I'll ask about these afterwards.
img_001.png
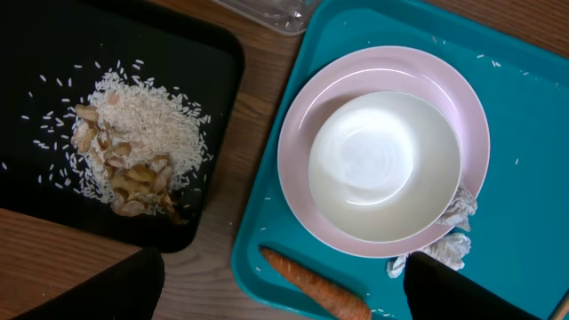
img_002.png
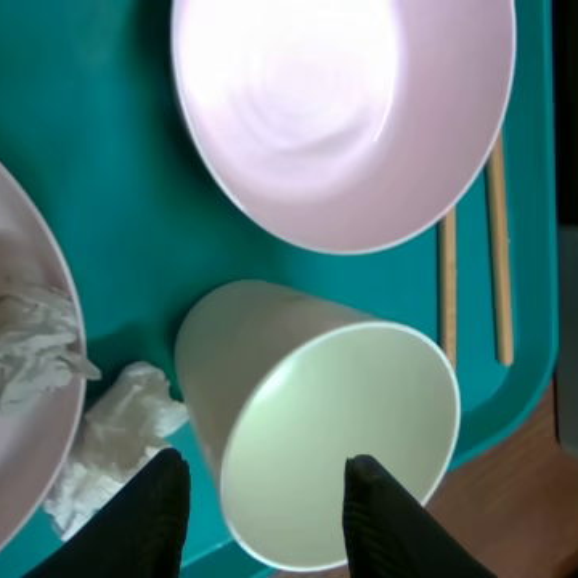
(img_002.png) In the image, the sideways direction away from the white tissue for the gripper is right.
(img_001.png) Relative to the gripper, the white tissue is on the right.
